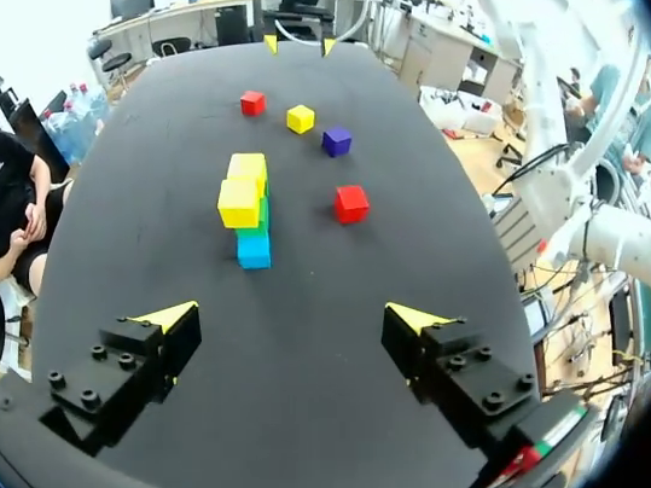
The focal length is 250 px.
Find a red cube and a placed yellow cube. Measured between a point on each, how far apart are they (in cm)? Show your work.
Red cube: pixel (353, 205), depth ≈ 27.5 cm
Placed yellow cube: pixel (248, 166), depth ≈ 22.2 cm
Offset in the image plane ≈ 11.2 cm
Depth offset = 27.5 - 22.2 = 5.3 cm
Straight-line distance = √(offset in the image plane² + depth offset²) = √(11.2² + 5.3²) = 12.4 cm
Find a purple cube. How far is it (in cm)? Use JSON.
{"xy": [336, 139], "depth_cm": 33.6}
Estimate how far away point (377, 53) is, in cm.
224.3
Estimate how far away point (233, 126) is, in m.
0.398
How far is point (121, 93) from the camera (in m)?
1.960
